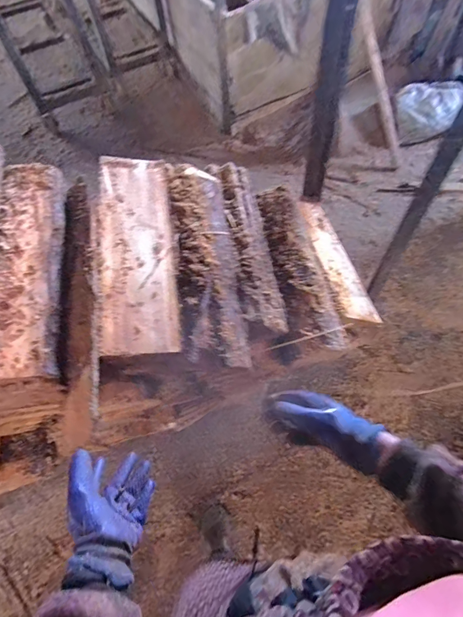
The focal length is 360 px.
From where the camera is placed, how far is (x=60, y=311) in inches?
24.80

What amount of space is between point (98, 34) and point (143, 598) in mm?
2692

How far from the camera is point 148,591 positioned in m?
1.084

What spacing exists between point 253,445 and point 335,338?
0.632 m

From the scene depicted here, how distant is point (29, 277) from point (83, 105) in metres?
2.059

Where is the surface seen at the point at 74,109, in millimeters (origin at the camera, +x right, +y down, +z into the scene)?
(-975, -1235, 2204)

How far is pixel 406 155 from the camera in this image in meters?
1.929

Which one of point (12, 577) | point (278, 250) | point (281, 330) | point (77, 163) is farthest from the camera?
point (77, 163)

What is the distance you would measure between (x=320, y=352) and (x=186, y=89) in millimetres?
2168

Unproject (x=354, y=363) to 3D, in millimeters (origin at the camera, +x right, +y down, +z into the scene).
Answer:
(486, 219, 1409)

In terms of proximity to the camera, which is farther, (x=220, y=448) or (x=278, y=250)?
(x=220, y=448)

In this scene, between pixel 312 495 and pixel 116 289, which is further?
pixel 312 495

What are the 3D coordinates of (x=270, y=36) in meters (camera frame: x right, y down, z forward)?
(0.192, -1.337, 1.746)

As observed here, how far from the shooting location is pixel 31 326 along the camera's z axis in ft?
1.973

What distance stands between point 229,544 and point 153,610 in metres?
0.283

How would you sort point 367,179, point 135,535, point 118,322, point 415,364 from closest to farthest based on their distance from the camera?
point 135,535
point 118,322
point 415,364
point 367,179

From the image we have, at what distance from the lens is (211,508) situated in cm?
117.4

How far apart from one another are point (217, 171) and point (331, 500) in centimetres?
111.2

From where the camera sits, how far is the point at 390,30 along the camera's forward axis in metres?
1.985

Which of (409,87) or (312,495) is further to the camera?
(409,87)

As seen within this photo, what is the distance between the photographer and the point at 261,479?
4.029 feet

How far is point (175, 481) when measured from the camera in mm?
1227

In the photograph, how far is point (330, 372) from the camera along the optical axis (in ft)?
4.522
